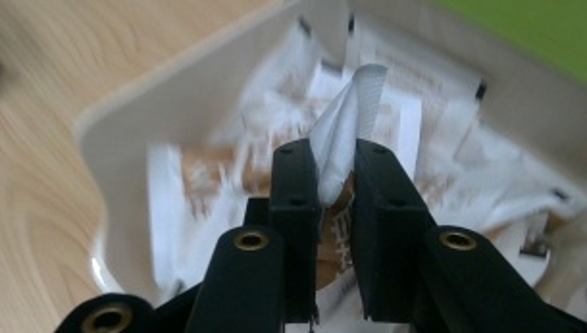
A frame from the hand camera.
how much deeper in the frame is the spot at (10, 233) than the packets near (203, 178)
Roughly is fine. 7 cm
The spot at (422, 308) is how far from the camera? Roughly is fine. 8 cm
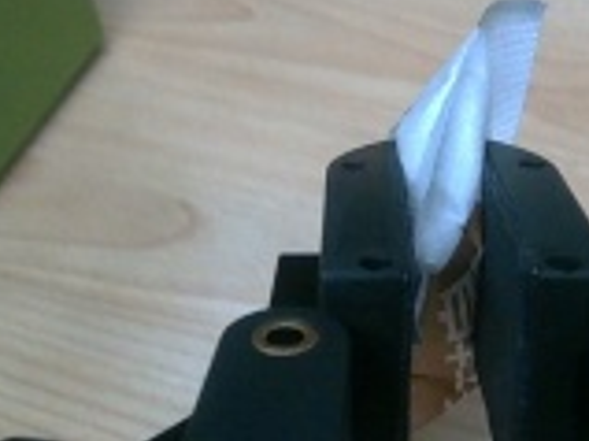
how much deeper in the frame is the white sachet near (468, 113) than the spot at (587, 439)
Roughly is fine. 3 cm
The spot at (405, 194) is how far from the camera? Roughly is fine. 10 cm
